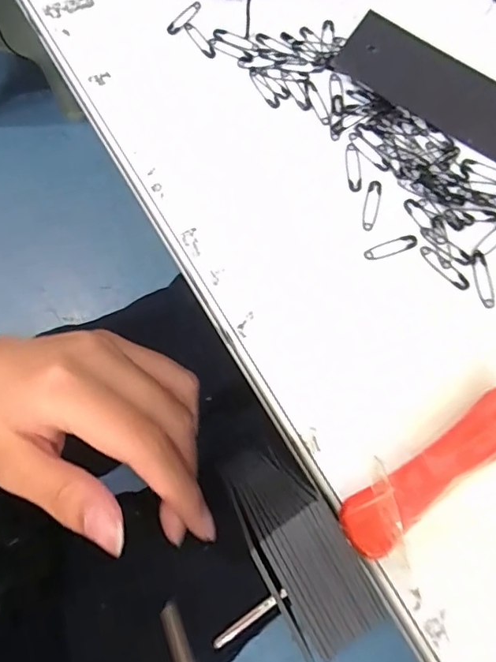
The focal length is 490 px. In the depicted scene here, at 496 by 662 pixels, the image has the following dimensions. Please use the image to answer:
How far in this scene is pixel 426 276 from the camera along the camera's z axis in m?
0.17

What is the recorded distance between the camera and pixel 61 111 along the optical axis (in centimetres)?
87.9

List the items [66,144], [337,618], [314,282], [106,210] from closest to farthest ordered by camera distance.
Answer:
[337,618] < [314,282] < [66,144] < [106,210]

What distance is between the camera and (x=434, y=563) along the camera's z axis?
158mm

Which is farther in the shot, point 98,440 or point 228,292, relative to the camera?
point 98,440

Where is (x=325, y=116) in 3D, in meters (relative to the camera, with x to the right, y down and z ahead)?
(0.029, -0.080, 0.176)

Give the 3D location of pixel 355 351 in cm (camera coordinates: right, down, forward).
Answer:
(3.4, 0.5, 16.7)

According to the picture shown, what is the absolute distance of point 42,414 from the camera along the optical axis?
18.1 cm

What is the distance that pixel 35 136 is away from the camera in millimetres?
923

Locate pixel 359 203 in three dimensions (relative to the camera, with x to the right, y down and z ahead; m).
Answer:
(0.039, -0.046, 0.173)

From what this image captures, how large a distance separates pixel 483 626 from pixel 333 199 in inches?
5.10

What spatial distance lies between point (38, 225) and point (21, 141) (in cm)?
27.4

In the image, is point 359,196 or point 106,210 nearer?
point 359,196

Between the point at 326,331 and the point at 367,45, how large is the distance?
0.365 feet

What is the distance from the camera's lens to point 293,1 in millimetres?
182

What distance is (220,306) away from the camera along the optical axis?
6.38 inches

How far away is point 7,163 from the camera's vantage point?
1005 millimetres

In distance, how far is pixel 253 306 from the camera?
163 millimetres

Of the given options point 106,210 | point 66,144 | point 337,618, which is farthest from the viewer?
point 106,210

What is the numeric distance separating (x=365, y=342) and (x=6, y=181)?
1132 mm

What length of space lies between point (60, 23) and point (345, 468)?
0.619 feet

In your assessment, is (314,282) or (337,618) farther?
(314,282)

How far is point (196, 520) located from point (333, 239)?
0.380 ft
